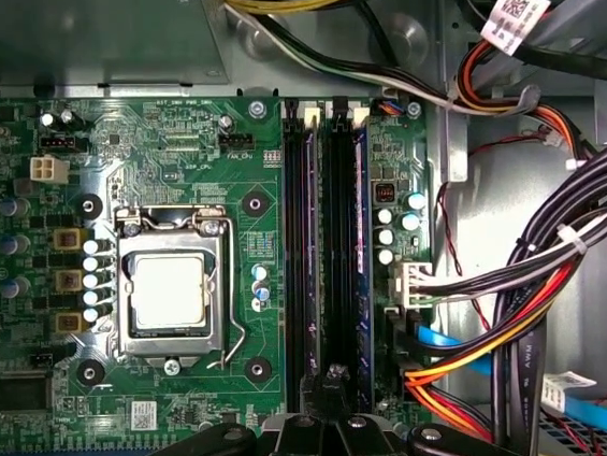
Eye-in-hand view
Estimate the distance that separates the point at (557, 264) and the motherboard at pixel (169, 177). Use a full sentence. Answer: In the real scene, the point at (557, 264) and the motherboard at pixel (169, 177) are separated by 15.9 cm, point to point.
Please tell me the depth of the point at (433, 241) as seen from the camera. Use a full sentence. Answer: Measured from the camera, the point at (433, 241) is 20.7 cm away.
Check: the motherboard at pixel (169, 177) nearer than 11 cm to camera? Answer yes or no. Answer: No.
Find the depth of the point at (557, 264). Tell me briefly. Answer: The point at (557, 264) is at a depth of 14.5 cm.
Tell me the distance between the camera and the CPU socket at pixel (173, 290). Use a full sentence. Answer: From the viewpoint of this photo, the CPU socket at pixel (173, 290) is 18.6 cm away.
Estimate depth: the point at (328, 285). Use a full sentence. Answer: In this image, the depth of the point at (328, 285) is roughly 19.1 cm.
From this vantage point, how far off is the point at (138, 211)? Tell me briefly. Answer: The point at (138, 211) sits 18.8 cm from the camera.
